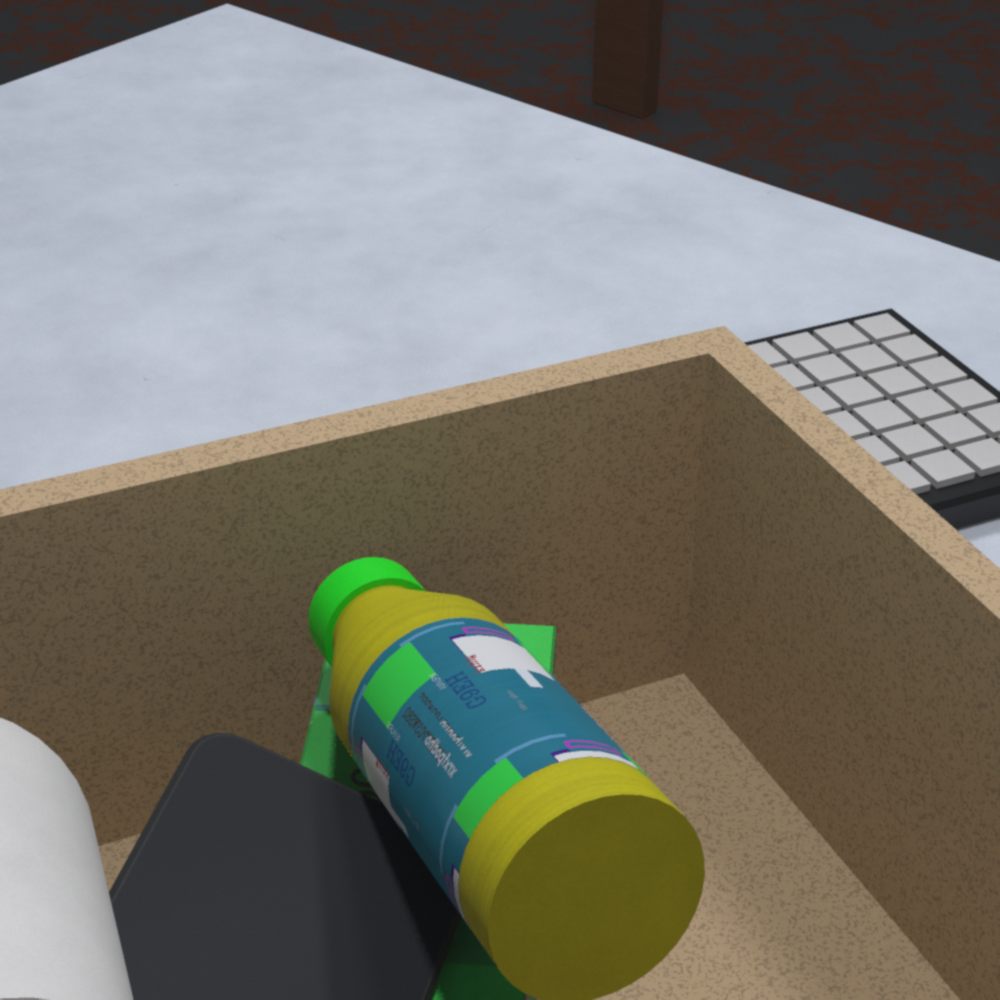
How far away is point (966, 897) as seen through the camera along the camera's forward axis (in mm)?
503

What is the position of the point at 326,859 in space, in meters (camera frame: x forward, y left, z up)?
(0.432, 0.038, -0.079)

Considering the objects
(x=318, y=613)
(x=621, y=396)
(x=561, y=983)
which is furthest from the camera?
(x=621, y=396)

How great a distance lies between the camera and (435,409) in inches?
21.12

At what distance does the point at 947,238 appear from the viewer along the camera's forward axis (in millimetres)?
3009

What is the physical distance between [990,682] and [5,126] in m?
0.673

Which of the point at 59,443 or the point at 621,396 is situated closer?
the point at 621,396

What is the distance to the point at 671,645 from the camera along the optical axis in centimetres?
62.0

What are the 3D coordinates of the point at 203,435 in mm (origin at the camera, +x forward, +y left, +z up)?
(750, 112, 24)

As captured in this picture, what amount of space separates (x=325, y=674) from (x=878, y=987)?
167 millimetres

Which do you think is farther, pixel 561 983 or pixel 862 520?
pixel 862 520

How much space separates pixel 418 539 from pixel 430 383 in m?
0.237

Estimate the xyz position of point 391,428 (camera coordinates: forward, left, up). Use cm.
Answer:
(52.9, 2.9, 1.9)

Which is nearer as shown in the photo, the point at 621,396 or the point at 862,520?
the point at 862,520

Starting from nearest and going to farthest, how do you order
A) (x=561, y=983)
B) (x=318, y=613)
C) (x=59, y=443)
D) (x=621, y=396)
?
1. (x=561, y=983)
2. (x=318, y=613)
3. (x=621, y=396)
4. (x=59, y=443)

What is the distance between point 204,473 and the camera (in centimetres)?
51.1

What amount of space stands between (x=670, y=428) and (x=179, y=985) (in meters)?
0.238

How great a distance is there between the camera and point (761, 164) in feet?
10.585

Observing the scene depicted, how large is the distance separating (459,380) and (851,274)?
0.636 ft

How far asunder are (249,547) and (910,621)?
0.174 meters

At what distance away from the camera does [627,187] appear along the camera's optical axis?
93.5 cm

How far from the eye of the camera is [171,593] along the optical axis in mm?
527

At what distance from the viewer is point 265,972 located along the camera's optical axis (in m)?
0.409
